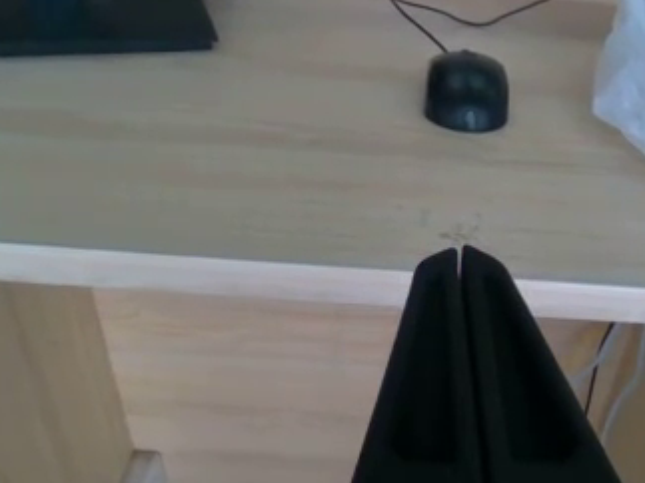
In terms of distance from the camera, does the spot at pixel (578, 2) exceed the spot at pixel (280, 160)? Return a boolean. Answer: True
Is the spot at pixel (280, 130) farther from the camera than the spot at pixel (258, 436), or is it the other way around? Answer: spot at pixel (258, 436)
Which is nearer to the camera, would you say: the spot at pixel (278, 142) or the spot at pixel (122, 256)? Answer: spot at pixel (122, 256)
what depth is the spot at pixel (232, 440) at
Report lengths in cm. A rough figure will do. Number only. Answer: 107
